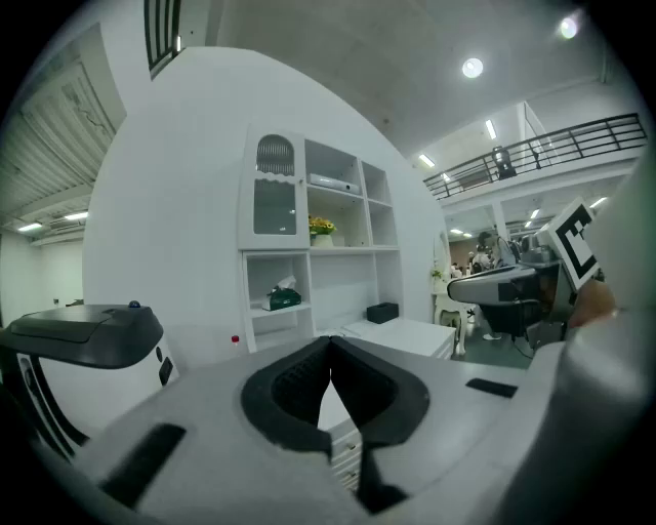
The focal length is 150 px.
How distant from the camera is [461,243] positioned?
3662 millimetres

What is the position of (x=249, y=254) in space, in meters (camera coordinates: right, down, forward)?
(-0.306, -0.028, 0.567)

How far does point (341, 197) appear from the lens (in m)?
0.876

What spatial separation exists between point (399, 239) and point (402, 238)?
17.48 inches

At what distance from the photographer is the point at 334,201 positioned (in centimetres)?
92.0

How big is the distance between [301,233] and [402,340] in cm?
73.8

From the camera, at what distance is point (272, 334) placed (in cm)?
77.6

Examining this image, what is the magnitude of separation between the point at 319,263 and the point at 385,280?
554 mm

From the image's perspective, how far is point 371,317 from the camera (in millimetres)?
1024

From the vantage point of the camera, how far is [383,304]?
1095 mm

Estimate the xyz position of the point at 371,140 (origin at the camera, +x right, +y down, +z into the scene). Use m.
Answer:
(0.493, -1.372, 1.457)

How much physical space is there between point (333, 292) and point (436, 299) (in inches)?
59.70

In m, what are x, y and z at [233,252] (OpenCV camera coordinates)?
(-0.491, -0.048, 0.730)

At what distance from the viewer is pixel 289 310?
0.625 metres

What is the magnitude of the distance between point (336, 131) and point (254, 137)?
0.949m

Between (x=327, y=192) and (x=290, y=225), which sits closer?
(x=290, y=225)

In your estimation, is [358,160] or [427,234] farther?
[427,234]

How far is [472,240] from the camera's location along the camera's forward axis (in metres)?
3.450

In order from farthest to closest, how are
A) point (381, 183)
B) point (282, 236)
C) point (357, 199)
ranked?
point (381, 183) → point (357, 199) → point (282, 236)

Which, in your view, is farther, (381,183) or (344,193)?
(381,183)

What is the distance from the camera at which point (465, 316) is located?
1.346 metres

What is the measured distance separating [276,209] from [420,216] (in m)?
1.851

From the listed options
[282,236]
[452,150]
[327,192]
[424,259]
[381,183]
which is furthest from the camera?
[452,150]
